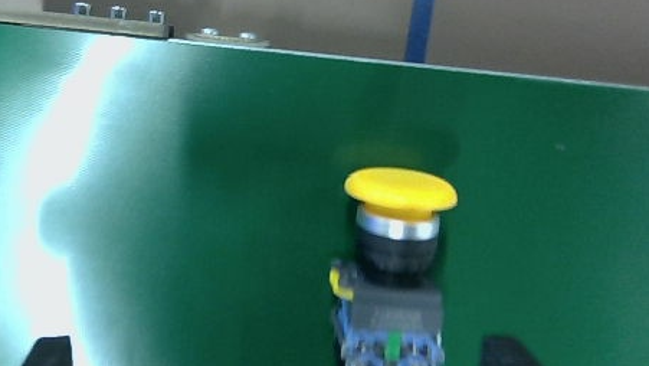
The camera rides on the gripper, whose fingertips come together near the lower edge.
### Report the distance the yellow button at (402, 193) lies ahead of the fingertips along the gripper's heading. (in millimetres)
89 mm

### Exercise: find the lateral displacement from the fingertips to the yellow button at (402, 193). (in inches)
2.0 in right

